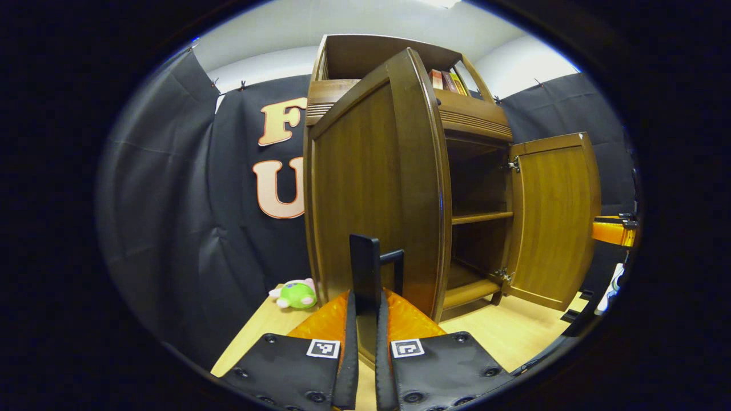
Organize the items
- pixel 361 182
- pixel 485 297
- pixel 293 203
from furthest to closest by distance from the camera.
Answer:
1. pixel 293 203
2. pixel 485 297
3. pixel 361 182

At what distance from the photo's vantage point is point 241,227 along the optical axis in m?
0.817

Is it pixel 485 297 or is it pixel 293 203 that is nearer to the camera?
pixel 485 297

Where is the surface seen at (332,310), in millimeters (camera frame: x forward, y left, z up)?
(98, 21, -75)

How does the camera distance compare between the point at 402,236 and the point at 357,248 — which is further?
the point at 402,236

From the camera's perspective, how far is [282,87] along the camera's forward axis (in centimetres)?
80.7

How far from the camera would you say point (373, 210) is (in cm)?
18.6

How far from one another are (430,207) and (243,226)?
1.002 meters

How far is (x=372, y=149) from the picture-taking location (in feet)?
0.595

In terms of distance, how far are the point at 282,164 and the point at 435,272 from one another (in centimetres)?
89.7

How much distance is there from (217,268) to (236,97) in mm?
1143

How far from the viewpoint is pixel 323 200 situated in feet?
1.002

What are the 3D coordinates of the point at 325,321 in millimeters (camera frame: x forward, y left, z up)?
(85, 23, -75)

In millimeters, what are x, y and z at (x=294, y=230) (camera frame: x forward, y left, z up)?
(878, 359, -135)

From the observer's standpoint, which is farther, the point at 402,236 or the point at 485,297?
the point at 485,297

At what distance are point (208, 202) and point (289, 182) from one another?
1.480 feet

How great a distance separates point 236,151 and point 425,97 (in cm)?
104.8

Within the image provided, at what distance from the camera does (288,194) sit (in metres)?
0.844

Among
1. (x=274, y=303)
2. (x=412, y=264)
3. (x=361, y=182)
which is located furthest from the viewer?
(x=274, y=303)

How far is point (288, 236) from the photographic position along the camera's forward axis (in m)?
0.876

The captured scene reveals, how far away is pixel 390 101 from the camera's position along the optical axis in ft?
0.493

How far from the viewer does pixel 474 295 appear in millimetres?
421

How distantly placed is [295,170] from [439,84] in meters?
0.791
